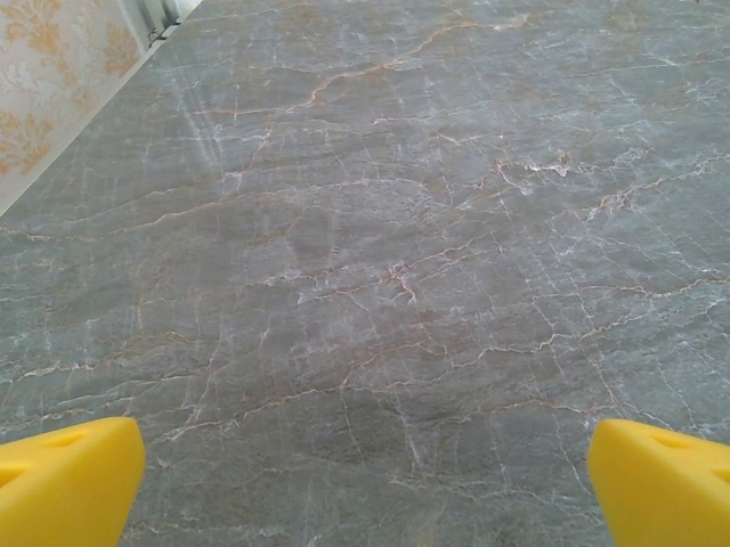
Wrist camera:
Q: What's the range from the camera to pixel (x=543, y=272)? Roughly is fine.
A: ~19 cm
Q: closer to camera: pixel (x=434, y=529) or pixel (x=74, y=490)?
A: Pixel (x=74, y=490)
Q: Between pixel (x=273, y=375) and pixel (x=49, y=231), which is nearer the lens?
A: Pixel (x=273, y=375)
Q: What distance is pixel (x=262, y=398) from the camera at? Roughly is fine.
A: ~17 cm
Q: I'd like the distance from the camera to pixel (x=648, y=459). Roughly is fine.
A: ~8 cm
